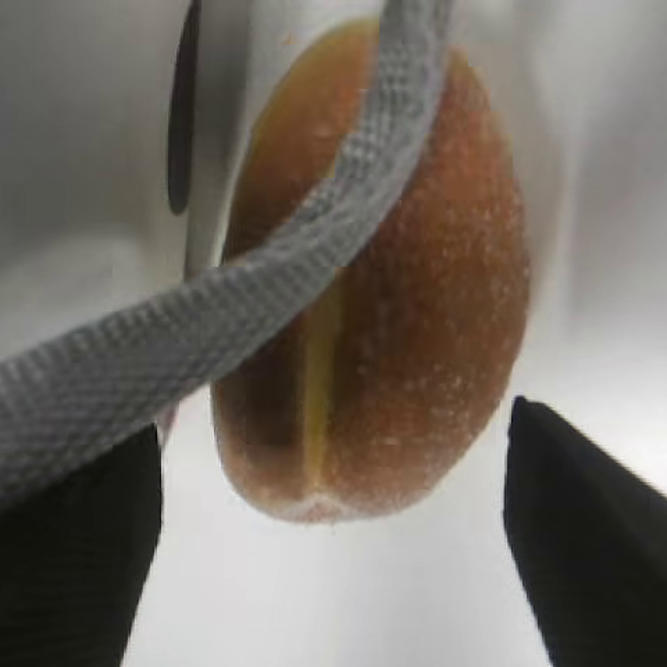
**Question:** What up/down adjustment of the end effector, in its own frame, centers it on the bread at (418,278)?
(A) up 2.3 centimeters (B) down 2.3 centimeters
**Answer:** A

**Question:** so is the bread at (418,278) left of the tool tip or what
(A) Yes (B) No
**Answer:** B

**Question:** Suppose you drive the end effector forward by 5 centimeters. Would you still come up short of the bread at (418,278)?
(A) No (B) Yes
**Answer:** A

